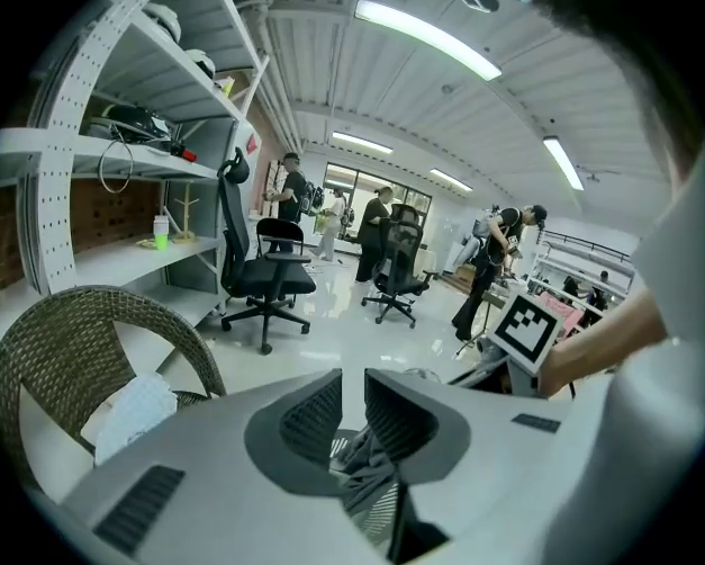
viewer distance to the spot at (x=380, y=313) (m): 1.9
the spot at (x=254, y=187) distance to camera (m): 2.6
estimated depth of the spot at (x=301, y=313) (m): 1.5
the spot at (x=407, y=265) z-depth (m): 1.5
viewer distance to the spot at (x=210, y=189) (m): 0.9
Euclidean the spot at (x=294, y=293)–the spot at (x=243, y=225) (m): 0.6
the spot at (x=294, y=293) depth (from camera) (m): 1.0
